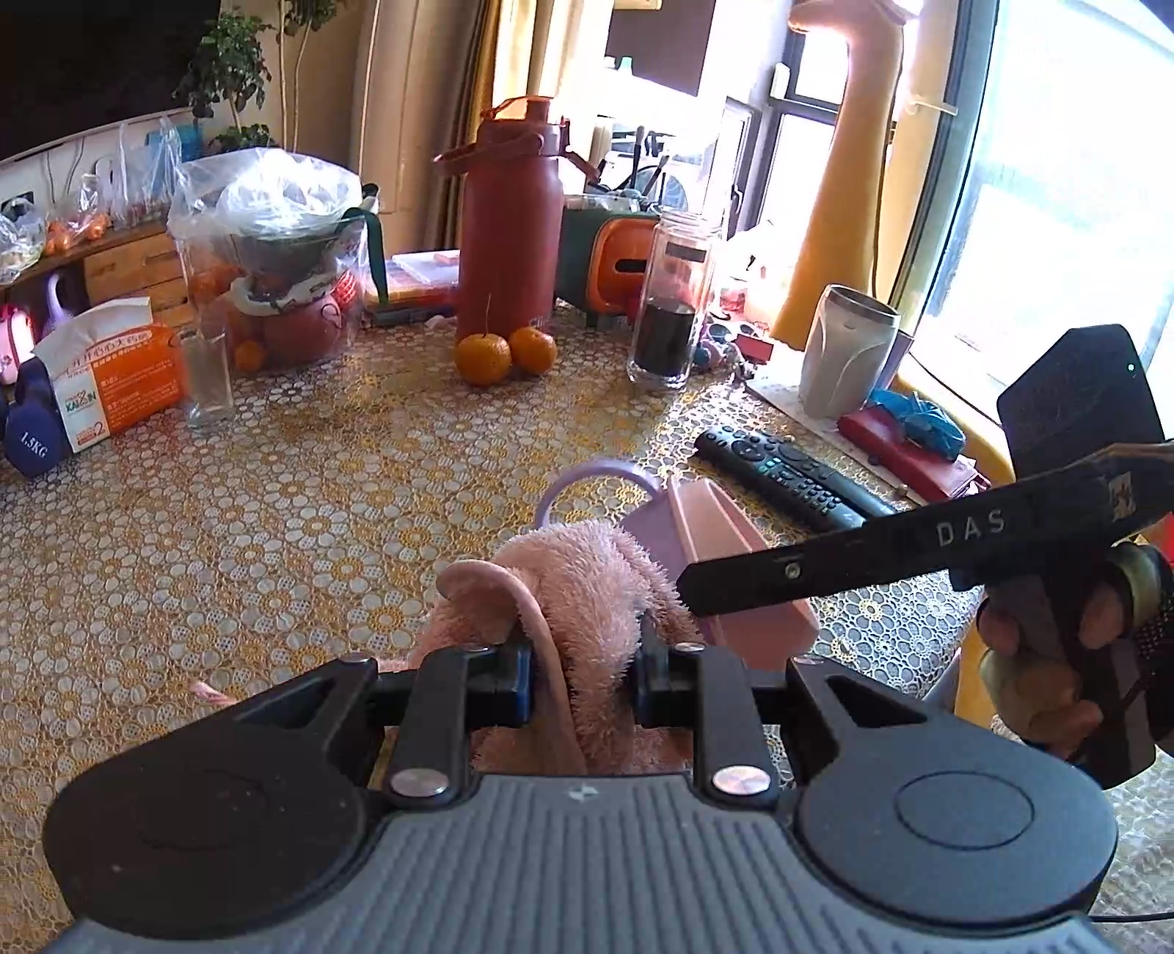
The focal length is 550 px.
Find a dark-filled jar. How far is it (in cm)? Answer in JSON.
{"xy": [672, 301], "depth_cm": 49.3}
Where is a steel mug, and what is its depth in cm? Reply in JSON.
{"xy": [848, 353], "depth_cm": 48.7}
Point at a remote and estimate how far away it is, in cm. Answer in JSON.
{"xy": [786, 478], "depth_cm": 41.4}
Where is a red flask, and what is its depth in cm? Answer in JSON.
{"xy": [511, 228], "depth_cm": 47.3}
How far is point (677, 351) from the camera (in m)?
0.52
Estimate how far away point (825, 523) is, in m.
0.39
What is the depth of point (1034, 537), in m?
0.11
